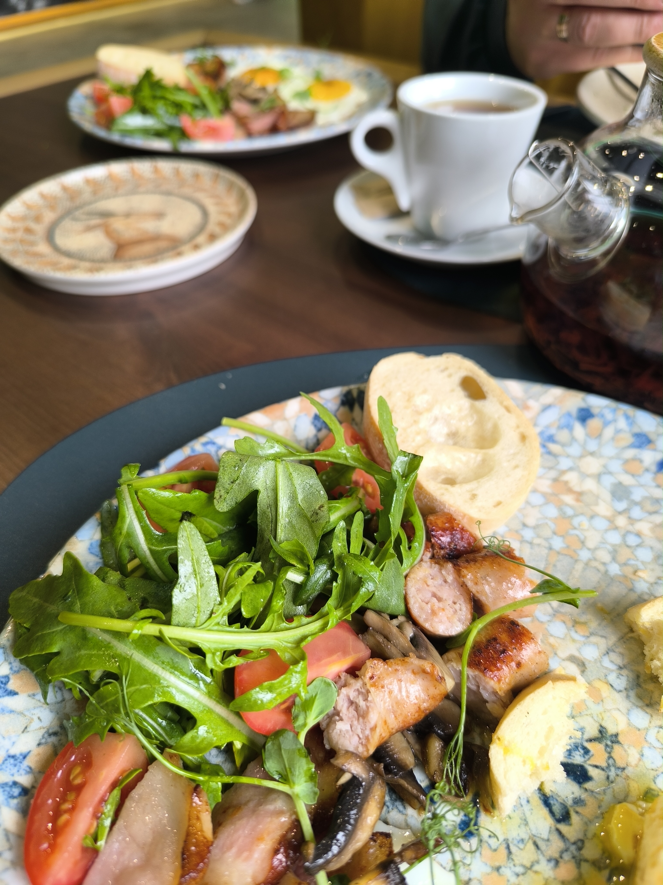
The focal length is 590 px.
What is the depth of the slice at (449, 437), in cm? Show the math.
Edge pixels: (466, 358), (468, 529)
True span ≈ 6.4 cm
Span in the image = √((468 − 466)² + (529 − 358)²) = 171 px
Depth = focal length × true span ÷ span in the image = 590 × 6.4 ÷ 171 = 22.1 cm
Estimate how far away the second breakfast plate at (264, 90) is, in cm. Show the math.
Edge pixels: (70, 98), (389, 102)
True span ≈ 28.6 cm
Span in the image = √((389 − 70)² + (102 − 98)²) = 319 px
Depth = focal length × true span ÷ span in the image = 590 × 28.6 ÷ 319 = 52.9 cm
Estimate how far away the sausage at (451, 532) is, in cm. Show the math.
Edge pixels: (430, 539), (476, 539)
True span ≈ 1.5 cm
Span in the image = 476 − 430 = 46 px
Depth = focal length × true span ÷ span in the image = 590 × 1.5 ÷ 46 = 19.2 cm
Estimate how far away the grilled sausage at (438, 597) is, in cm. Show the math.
Edge pixels: (438, 559), (438, 637)
True span ≈ 2.4 cm
Span in the image = 637 − 559 = 78 px
Depth = focal length × true span ÷ span in the image = 590 × 2.4 ÷ 78 = 18.2 cm
